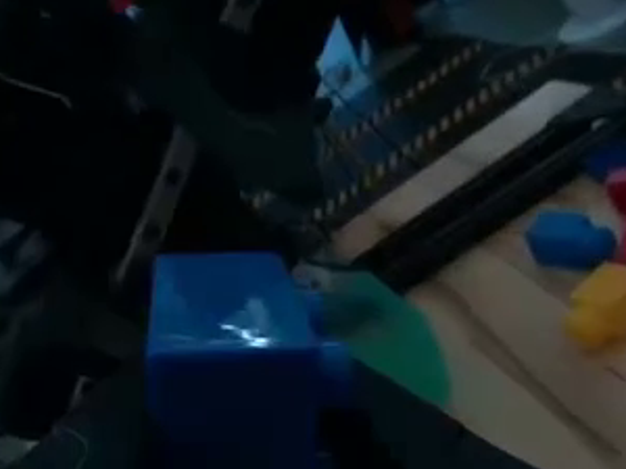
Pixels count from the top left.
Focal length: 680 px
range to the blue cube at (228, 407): 76 millimeters.
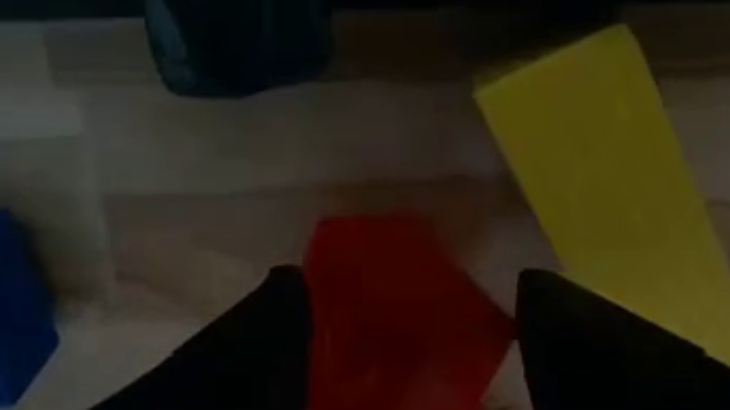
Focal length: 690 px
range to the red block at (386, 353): 124 millimeters.
